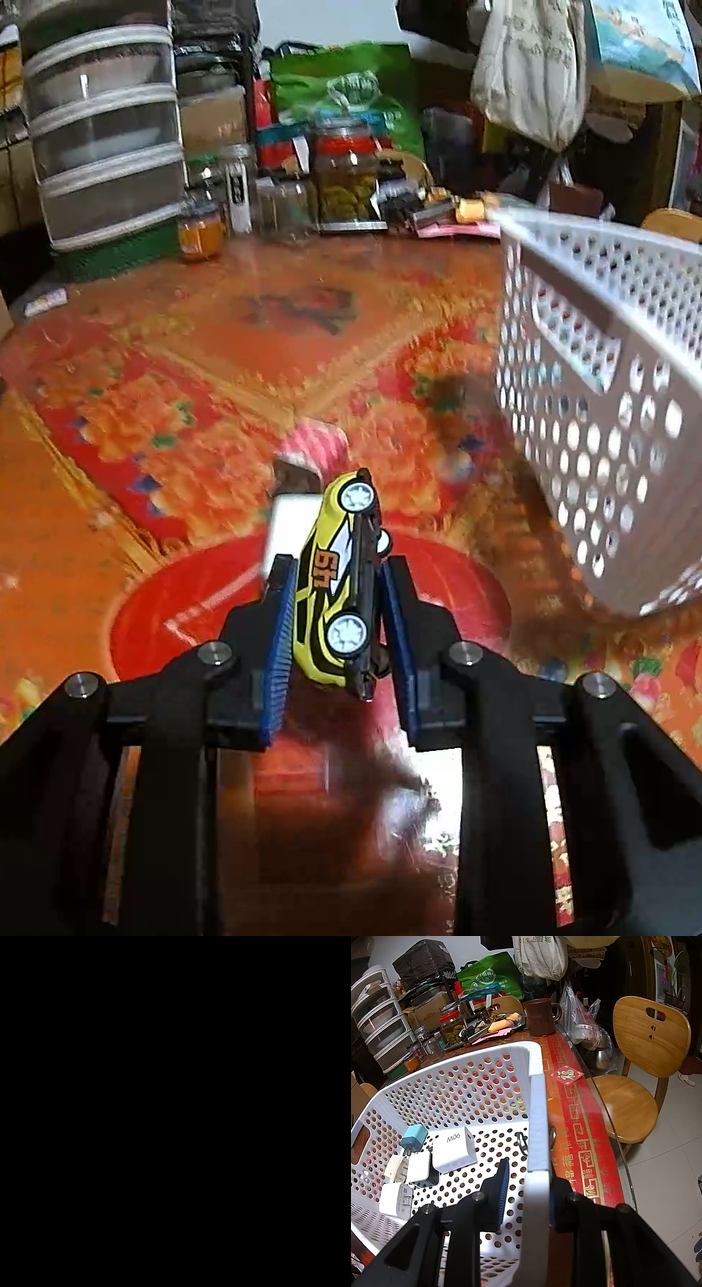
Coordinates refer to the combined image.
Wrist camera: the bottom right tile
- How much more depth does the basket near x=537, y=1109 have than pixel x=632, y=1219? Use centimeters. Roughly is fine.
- 5 cm farther.
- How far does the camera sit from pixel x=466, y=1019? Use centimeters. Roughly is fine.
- It's 59 cm away.
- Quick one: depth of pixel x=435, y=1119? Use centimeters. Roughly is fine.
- It's about 26 cm away.
